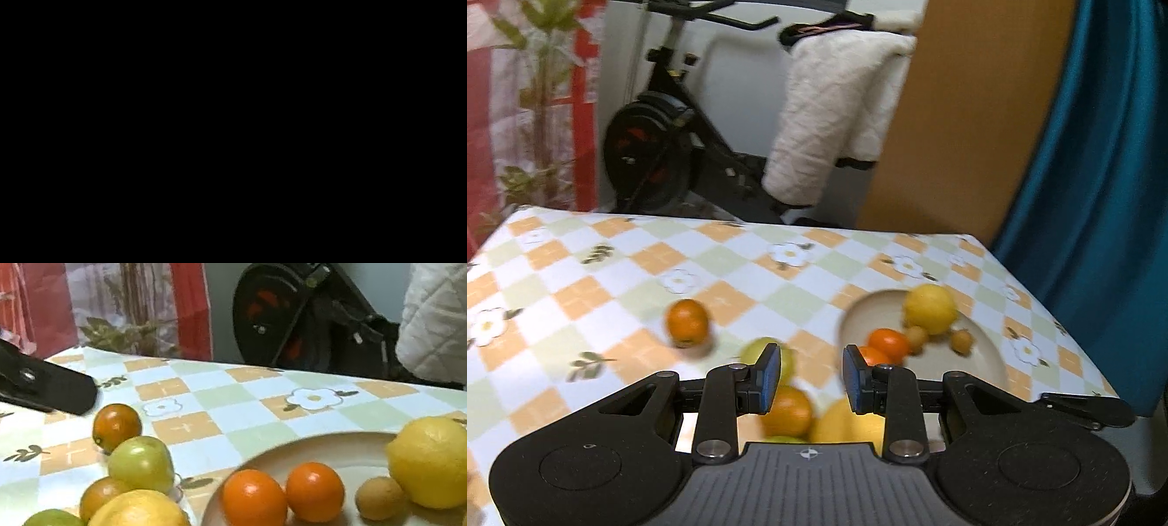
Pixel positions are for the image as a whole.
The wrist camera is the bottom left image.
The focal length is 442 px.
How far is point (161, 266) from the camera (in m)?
1.069
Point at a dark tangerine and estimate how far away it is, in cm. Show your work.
Location: (115, 426)
Edges: (92, 439), (136, 411)
Size in the image = √((136 - 92)² + (439 - 411)²) = 52 px
True size ≈ 4.3 cm
Distance = focal length · true size / size in the image = 442 · 4.3 / 52 = 36.5 cm
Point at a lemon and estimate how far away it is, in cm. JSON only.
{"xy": [437, 463], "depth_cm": 23.7}
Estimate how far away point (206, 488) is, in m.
0.314
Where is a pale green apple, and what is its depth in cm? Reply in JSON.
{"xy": [142, 464], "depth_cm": 28.0}
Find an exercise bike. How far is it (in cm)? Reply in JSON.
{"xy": [300, 304], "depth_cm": 120.4}
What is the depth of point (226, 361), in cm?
165.3
